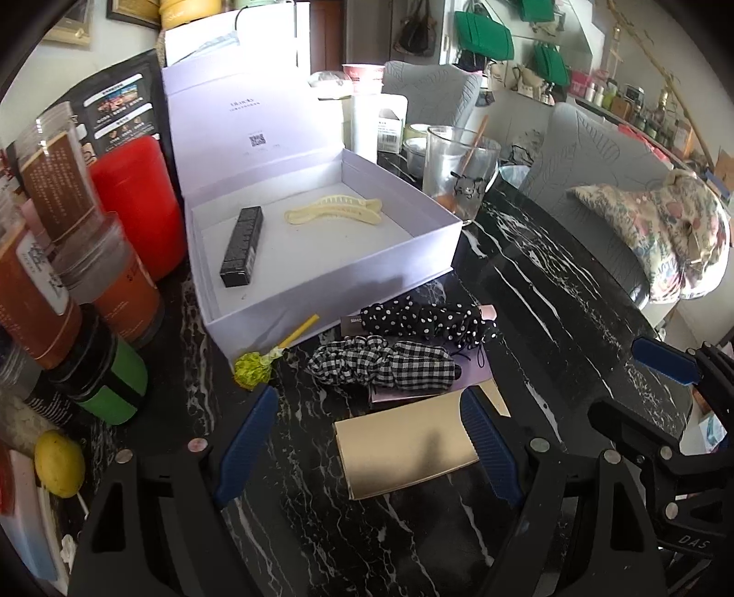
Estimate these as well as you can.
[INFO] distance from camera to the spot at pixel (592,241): 41.4 cm
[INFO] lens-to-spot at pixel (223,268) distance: 23.6 cm
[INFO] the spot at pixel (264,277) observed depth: 25.7 cm
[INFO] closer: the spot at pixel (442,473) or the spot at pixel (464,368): the spot at pixel (442,473)
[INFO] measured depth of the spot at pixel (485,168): 25.6 cm
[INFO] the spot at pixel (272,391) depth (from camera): 10.8 cm
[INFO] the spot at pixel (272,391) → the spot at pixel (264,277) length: 17.2 cm
